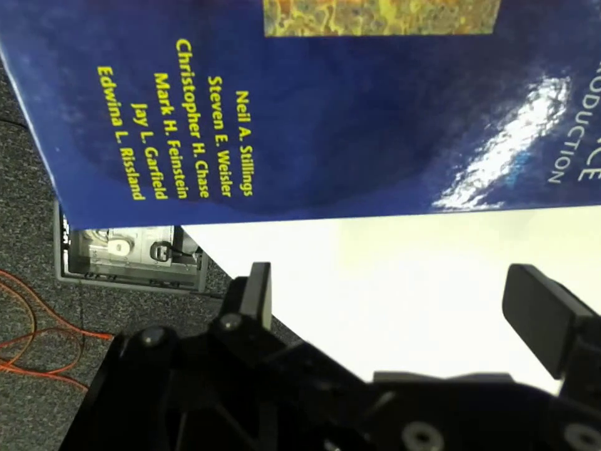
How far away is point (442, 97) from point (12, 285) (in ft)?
3.685

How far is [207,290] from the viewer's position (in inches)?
41.10

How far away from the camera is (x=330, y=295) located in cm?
23.6

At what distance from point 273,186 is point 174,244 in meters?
0.911

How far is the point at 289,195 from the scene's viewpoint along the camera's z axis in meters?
0.168

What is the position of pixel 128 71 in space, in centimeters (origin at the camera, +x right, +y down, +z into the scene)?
(-5.4, -4.9, 13.5)

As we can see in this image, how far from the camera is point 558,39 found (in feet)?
0.459

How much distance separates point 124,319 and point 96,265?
0.485 feet

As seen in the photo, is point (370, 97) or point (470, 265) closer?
point (370, 97)

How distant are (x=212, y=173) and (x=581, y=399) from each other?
12.8 centimetres

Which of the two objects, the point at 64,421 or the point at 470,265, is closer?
the point at 470,265

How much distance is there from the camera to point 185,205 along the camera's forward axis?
16.8 cm

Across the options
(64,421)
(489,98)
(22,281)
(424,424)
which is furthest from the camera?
(64,421)

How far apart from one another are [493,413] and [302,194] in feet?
0.351

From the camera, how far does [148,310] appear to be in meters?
1.052

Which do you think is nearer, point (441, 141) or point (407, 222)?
point (441, 141)

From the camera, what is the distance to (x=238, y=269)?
8.85 inches

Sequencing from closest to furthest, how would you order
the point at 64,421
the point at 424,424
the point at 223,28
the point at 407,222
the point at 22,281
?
the point at 424,424
the point at 223,28
the point at 407,222
the point at 22,281
the point at 64,421

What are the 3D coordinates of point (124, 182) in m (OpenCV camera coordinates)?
(-0.065, -0.016, 0.159)

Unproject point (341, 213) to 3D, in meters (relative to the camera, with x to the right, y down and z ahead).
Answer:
(0.017, -0.005, 0.175)

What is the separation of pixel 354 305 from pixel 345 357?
3.6 cm

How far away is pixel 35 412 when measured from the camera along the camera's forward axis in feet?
3.757

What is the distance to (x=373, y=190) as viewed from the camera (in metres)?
0.169
